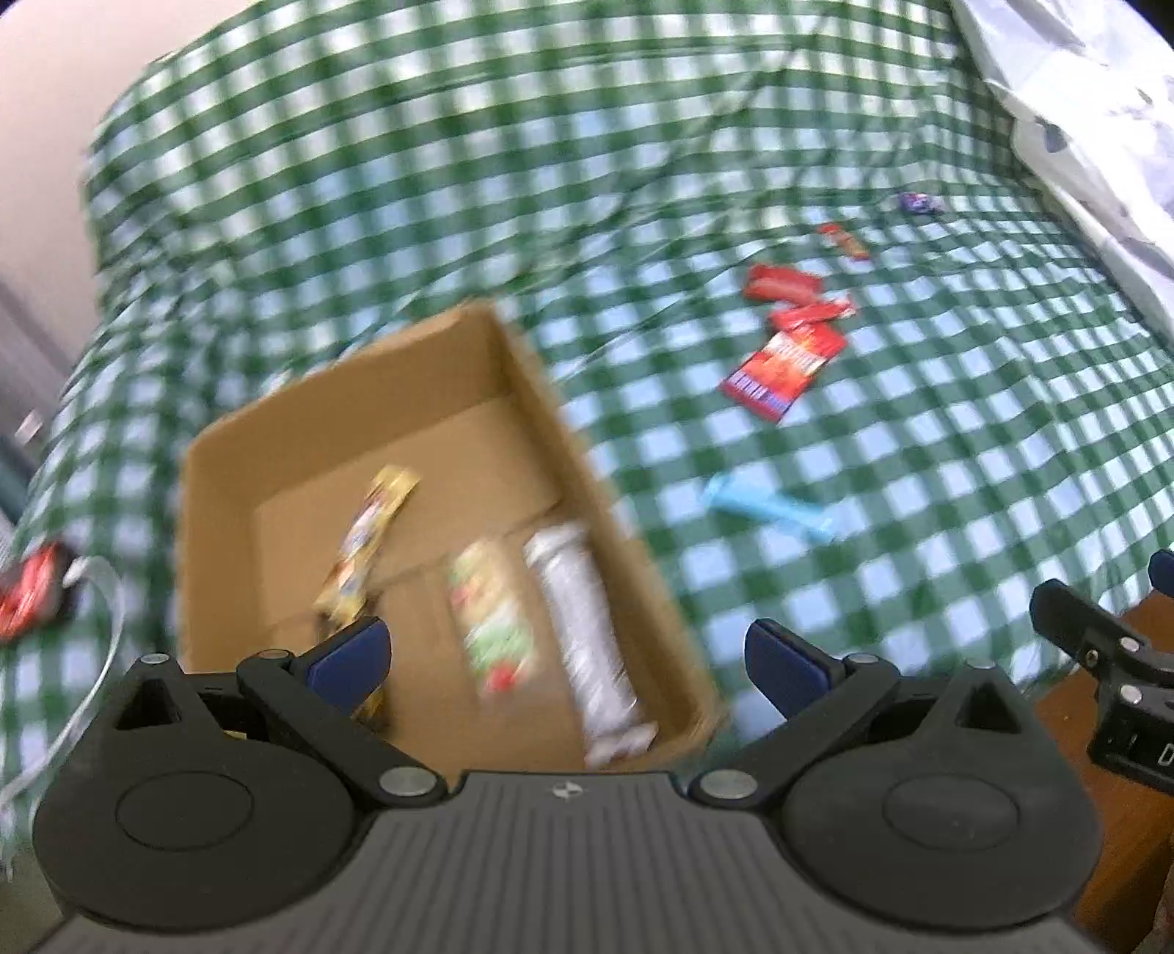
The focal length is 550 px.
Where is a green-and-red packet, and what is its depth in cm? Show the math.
Location: (492, 624)
Opposite edges: (459, 628), (524, 606)
Size in the image = √((524 − 459)² + (628 − 606)²) = 69 px
Actual size ≈ 4.5 cm
Depth = focal length × actual size / size in the image = 550 × 4.5 / 69 = 35.9 cm
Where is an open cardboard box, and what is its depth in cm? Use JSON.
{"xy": [582, 474], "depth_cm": 32.1}
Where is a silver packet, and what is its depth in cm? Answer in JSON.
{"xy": [588, 632], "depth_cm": 34.0}
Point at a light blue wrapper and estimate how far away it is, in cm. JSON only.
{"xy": [767, 507], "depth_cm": 40.9}
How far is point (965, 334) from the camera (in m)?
0.464
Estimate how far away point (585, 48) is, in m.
0.459
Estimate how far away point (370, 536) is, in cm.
38.9
